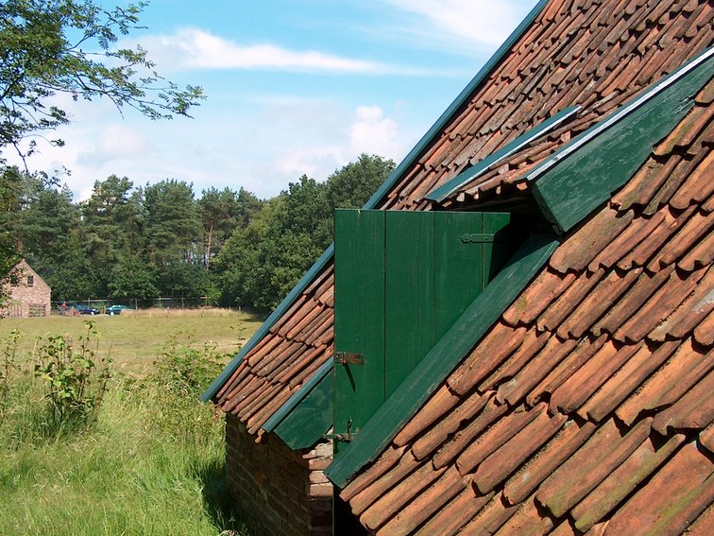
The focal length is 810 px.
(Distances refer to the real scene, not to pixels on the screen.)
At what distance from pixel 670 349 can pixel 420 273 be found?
1.45 metres

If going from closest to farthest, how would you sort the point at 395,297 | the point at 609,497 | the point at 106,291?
the point at 609,497 < the point at 395,297 < the point at 106,291

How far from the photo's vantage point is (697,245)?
2.94 meters

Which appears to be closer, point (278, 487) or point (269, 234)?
point (278, 487)

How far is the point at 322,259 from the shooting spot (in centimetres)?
712

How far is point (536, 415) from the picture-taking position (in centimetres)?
293

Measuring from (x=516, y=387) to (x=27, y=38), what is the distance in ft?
30.6

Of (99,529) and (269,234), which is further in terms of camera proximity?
(269,234)

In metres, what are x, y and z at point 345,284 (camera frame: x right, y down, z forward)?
(-0.06, 0.08, 3.84)

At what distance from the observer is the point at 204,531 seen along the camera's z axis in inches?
273

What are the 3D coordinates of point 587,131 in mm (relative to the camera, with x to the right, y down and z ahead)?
(1061, -625, 3701)

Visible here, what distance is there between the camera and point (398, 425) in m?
3.62

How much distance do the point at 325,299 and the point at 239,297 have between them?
6343cm

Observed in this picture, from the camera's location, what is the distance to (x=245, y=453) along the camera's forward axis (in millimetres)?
7466

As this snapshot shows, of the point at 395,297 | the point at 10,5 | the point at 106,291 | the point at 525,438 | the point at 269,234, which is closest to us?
the point at 525,438

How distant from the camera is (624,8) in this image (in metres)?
5.41

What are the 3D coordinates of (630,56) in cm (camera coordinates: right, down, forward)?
(161, -125, 473)

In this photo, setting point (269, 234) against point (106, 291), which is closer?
point (269, 234)

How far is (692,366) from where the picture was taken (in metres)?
2.48

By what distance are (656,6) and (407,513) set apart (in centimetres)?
358

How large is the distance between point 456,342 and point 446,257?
1.41ft

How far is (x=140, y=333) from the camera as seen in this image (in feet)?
148

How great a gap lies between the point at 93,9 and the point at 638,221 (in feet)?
36.2
